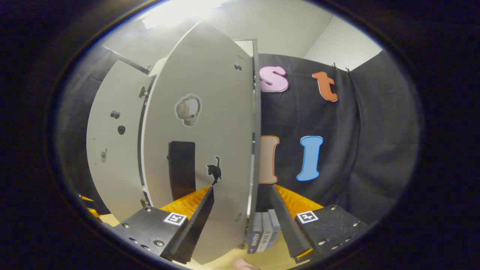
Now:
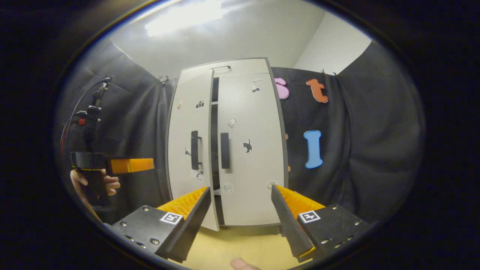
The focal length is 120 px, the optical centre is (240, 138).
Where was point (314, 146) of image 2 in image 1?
[312, 155]
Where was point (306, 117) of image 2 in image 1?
[307, 119]
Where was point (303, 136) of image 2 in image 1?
[299, 141]
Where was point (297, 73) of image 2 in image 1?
[302, 63]
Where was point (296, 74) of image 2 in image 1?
[301, 64]
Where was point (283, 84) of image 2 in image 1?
[282, 74]
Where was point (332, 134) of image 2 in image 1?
[337, 142]
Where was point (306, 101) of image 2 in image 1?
[310, 98]
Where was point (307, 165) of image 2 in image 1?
[299, 177]
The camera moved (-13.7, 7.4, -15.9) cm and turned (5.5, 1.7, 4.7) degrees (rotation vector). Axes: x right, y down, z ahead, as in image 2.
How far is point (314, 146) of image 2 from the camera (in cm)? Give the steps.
In image 1: (312, 155)
Lens distortion: too large to triangulate
Depth by eye ≈ 78.8 cm
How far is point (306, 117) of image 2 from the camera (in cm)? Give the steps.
In image 1: (307, 119)
Lens distortion: too large to triangulate
Depth by eye ≈ 81.8 cm
